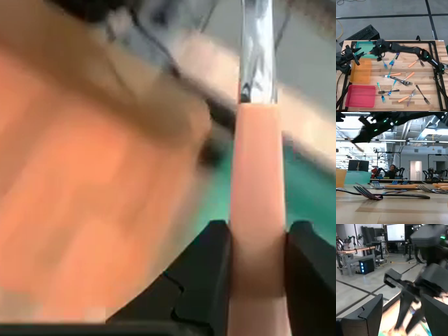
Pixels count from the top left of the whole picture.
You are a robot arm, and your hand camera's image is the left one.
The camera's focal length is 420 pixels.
camera range to the orange-handled fork near (250,180) (centimetres) = 10.1
the spot at pixel (181,121) camera range (centimetres) = 40.3
the spot at pixel (220,93)–the orange-handled fork near (250,180) distance (centimetres) = 35.9
